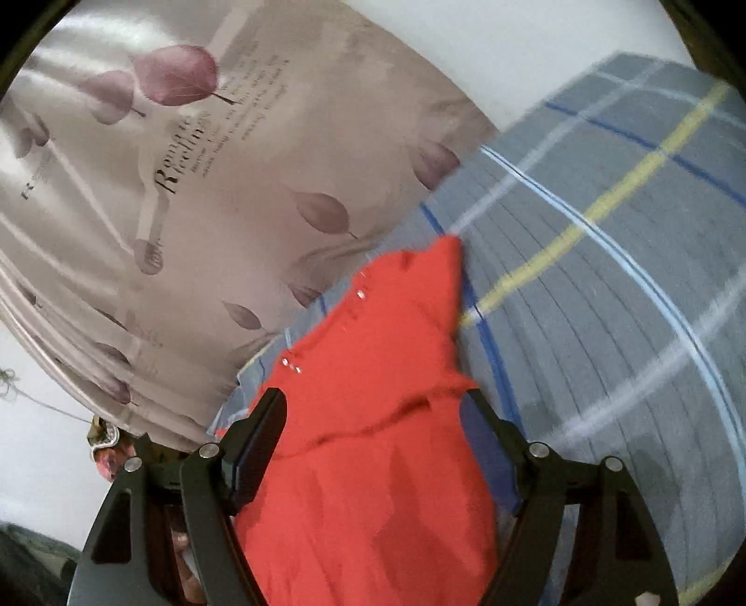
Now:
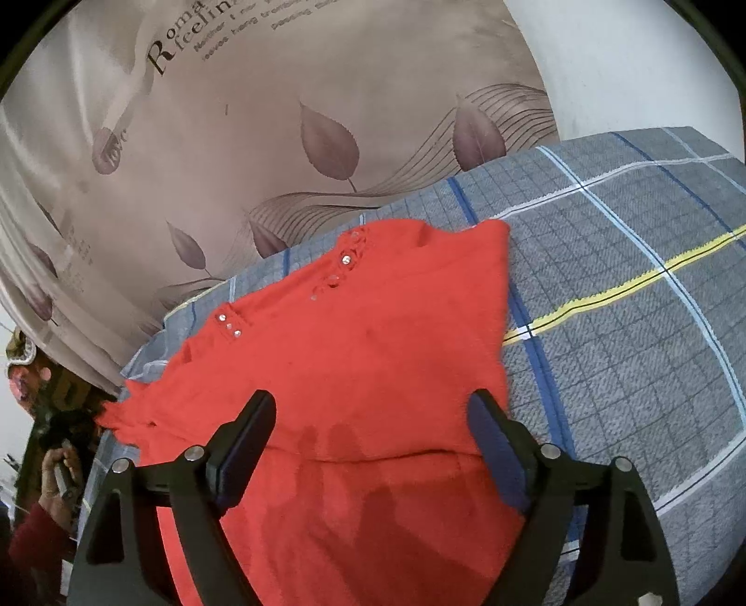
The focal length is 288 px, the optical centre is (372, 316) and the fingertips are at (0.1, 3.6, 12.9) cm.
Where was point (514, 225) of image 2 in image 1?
[465, 229]
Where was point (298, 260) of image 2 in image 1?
[331, 302]
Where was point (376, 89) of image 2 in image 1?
[338, 158]
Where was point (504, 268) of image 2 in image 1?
[460, 268]
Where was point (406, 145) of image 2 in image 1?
[380, 189]
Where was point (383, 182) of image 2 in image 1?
[374, 224]
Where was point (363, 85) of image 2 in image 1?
[328, 159]
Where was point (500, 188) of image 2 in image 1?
[455, 199]
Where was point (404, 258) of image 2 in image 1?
[397, 282]
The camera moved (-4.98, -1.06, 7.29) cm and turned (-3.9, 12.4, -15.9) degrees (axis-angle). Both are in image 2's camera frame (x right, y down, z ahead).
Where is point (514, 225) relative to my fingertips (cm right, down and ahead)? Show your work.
Match in image 1: (465, 229)
Lens distortion: too large to triangulate
Estimated depth ≈ 18.7 cm
Right of the camera ≈ 10.5 cm
Down from the camera ≈ -6.7 cm
From the fingertips = (right, down, depth) - fingertips = (10.5, -6.7, 18.7) - (0.1, 3.6, 12.9) = (10.4, -10.3, 5.8) cm
Would the fingertips close on that exact spot? no
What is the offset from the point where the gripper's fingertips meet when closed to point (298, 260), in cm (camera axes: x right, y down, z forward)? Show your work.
Match in image 1: (331, 302)
Lens distortion: too large to triangulate
Estimated depth ≈ 31.9 cm
Right of the camera ≈ -8.6 cm
Down from the camera ≈ -6.4 cm
From the fingertips = (right, down, depth) - fingertips = (-8.6, -6.4, 31.9) - (0.1, 3.6, 12.9) = (-8.7, -10.0, 19.0) cm
Would the fingertips close on that exact spot? no
